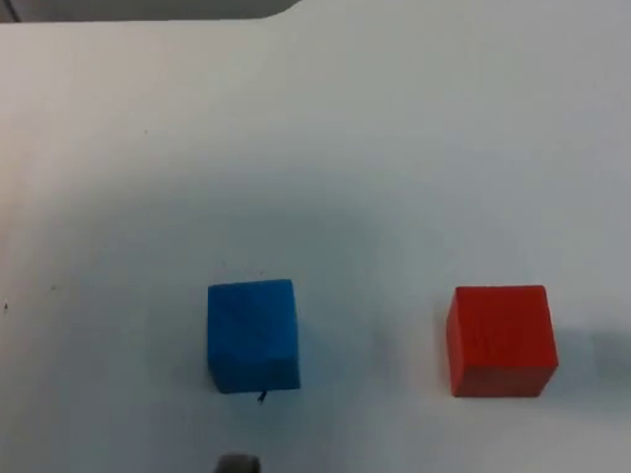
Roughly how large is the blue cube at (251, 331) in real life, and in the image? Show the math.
True span ≈ 6.6 cm
Edges: (248, 281), (255, 393)
Span in pixels = √((255 - 248)² + (393 - 281)²) = 112 px
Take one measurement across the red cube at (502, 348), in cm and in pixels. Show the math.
True span ≈ 6.3 cm
Edges: (501, 287), (503, 397)
Span in pixels = √((503 - 501)² + (397 - 287)²) = 110 px
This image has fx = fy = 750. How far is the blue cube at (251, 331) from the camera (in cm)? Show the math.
Distance = focal length × true span / span in pixels = 750 × 6.6 / 112 = 44.2 cm
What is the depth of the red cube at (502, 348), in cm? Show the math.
Distance = focal length × true span / span in pixels = 750 × 6.3 / 110 = 43.0 cm
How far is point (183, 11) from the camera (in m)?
0.652
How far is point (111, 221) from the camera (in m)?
0.505
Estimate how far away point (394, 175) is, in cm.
50.6
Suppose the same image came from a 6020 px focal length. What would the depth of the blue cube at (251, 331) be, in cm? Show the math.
Distance = focal length × true span / span in pixels = 6020 × 6.6 / 112 = 354.8 cm
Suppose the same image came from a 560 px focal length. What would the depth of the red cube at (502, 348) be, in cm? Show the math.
Distance = focal length × true span / span in pixels = 560 × 6.3 / 110 = 32.1 cm
